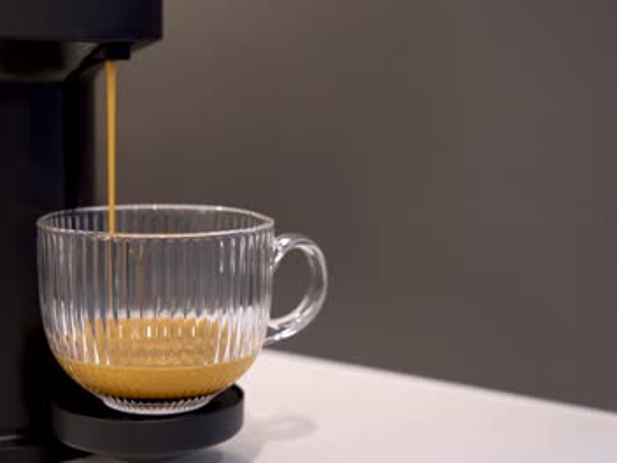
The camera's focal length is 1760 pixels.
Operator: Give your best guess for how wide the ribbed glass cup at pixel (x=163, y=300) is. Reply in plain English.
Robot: Measured across, the ribbed glass cup at pixel (x=163, y=300) comes to 11.1 cm.
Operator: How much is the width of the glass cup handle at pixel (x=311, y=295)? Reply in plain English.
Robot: The breadth of the glass cup handle at pixel (x=311, y=295) is about 2.4 cm.
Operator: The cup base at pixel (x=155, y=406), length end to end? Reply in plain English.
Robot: From one end to the other, the cup base at pixel (x=155, y=406) is roughly 4.3 cm.
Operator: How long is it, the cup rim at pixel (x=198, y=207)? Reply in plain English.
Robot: A ruler laid along the cup rim at pixel (x=198, y=207) would read about 9.7 cm.
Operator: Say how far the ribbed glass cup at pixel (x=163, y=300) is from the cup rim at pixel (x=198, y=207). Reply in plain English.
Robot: Measured point to point, the ribbed glass cup at pixel (x=163, y=300) and the cup rim at pixel (x=198, y=207) are 7.6 cm apart.
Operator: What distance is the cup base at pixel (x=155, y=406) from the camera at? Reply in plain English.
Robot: The cup base at pixel (x=155, y=406) is at a depth of 70.2 cm.
